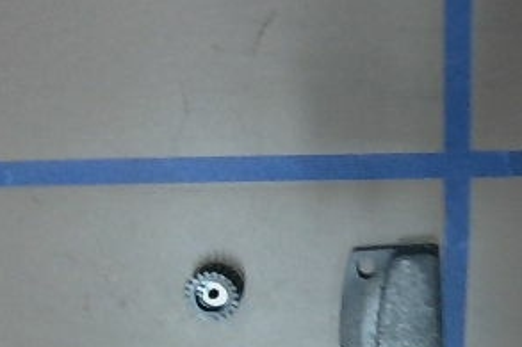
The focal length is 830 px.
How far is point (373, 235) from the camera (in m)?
0.321
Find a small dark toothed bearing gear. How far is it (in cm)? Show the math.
Position in the image: (214, 290)
Edges: (195, 311), (236, 271)
Size in pixels = √((236 - 195)² + (311 - 271)²) = 57 px
Physical size ≈ 2.2 cm
Depth = focal length × physical size / size in pixels = 830 × 2.2 / 57 = 32.0 cm
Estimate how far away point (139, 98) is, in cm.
30.6
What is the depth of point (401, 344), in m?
0.325
